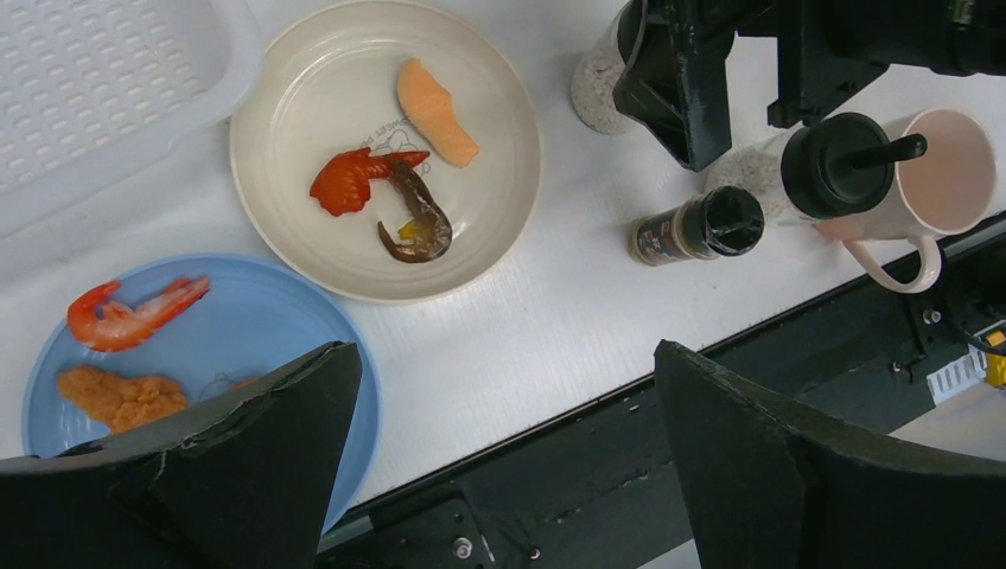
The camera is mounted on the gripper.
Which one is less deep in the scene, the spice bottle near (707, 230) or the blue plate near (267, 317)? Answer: the spice bottle
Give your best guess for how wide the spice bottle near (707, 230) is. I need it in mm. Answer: around 35 mm
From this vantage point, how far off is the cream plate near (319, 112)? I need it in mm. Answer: around 342 mm
